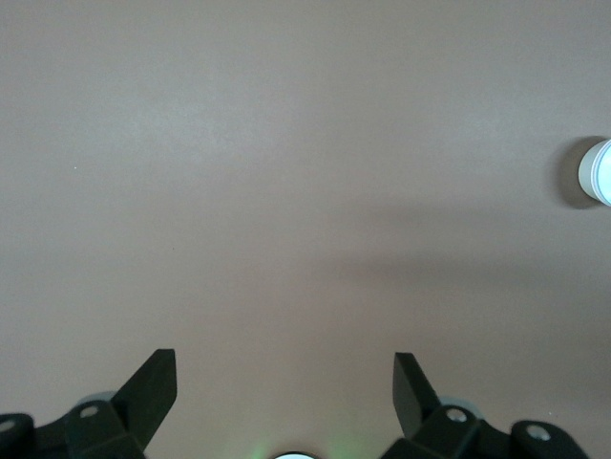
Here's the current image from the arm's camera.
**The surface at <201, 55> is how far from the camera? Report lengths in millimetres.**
approx. 578 mm

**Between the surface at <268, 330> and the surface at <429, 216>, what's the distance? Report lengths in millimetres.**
approx. 341 mm

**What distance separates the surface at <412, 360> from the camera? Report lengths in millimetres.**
approx. 138 mm

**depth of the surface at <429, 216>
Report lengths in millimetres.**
approx. 622 mm

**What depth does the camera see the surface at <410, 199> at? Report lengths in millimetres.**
approx. 618 mm

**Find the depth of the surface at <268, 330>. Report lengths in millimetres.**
approx. 659 mm

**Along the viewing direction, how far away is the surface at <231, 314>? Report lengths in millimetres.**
approx. 653 mm

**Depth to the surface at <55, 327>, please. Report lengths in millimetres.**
approx. 658 mm

